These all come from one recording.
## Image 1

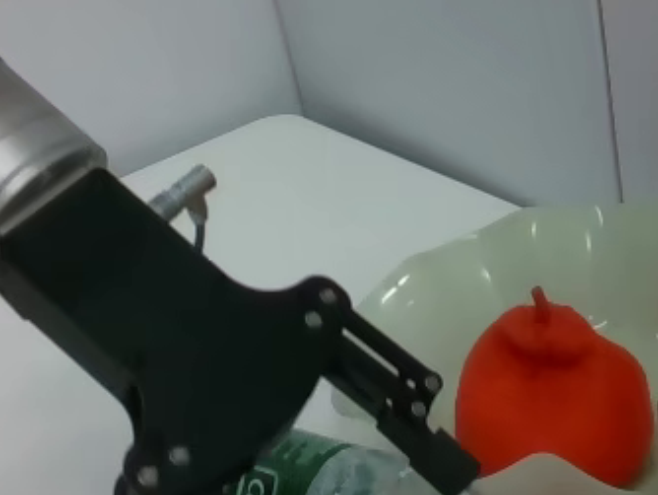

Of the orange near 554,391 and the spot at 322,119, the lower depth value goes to the orange near 554,391.
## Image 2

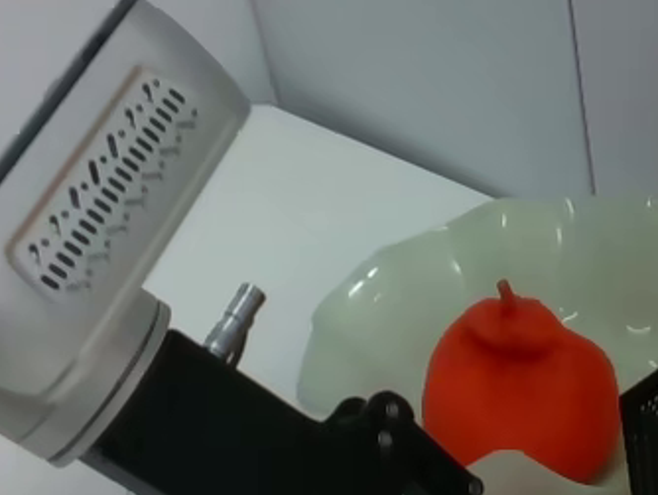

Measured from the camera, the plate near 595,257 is 59.0 cm away.
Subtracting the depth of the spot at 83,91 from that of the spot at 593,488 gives 13.7 cm.
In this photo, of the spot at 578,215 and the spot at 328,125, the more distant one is the spot at 328,125.
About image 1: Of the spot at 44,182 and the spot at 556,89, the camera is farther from the spot at 556,89.
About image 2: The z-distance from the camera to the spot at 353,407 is 39.6 cm.
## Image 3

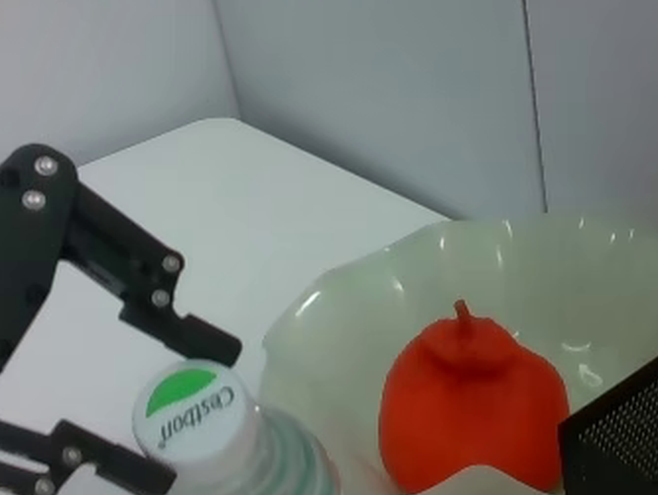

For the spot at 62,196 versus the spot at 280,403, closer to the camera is the spot at 62,196.
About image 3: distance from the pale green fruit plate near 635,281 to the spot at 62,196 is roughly 31.8 cm
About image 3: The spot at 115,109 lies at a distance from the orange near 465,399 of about 53.4 cm.
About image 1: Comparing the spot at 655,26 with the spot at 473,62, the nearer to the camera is the spot at 655,26.
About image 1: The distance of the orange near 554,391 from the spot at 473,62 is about 29.8 cm.
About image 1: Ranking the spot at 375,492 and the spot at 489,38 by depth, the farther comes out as the spot at 489,38.
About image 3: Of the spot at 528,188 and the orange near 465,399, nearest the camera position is the orange near 465,399.
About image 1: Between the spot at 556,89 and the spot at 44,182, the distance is 38.0 cm.
